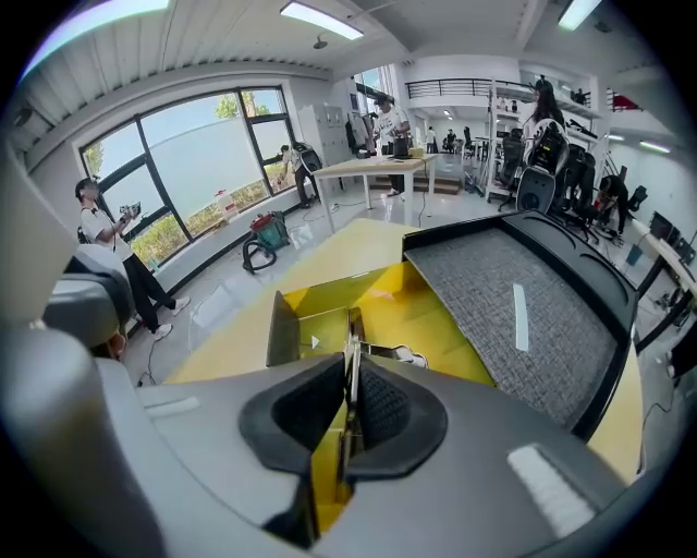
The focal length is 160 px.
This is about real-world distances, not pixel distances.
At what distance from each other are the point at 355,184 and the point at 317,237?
20.810 ft

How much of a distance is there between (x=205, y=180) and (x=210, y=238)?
289.6 cm

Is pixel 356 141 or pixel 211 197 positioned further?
pixel 356 141

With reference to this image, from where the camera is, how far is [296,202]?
8.722m

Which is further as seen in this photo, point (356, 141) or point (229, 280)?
point (356, 141)

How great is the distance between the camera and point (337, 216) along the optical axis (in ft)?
22.622

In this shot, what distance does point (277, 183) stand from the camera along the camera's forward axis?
28.084 ft

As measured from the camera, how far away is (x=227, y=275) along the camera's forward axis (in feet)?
17.474

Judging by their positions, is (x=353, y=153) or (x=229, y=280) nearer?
(x=229, y=280)

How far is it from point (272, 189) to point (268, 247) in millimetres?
5332

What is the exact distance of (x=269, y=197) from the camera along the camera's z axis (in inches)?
334.67

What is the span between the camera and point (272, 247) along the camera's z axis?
565.7 cm

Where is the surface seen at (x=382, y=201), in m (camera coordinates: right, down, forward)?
(1.633, -3.545, 7.342)

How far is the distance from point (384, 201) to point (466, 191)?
4612 mm

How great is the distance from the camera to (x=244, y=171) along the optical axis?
696.5cm

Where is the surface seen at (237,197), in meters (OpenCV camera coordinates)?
(-5.704, -4.069, 7.213)

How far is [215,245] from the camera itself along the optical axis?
6244mm
